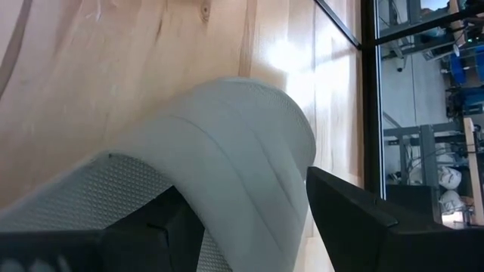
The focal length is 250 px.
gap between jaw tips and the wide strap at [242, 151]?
Roughly 24 millimetres
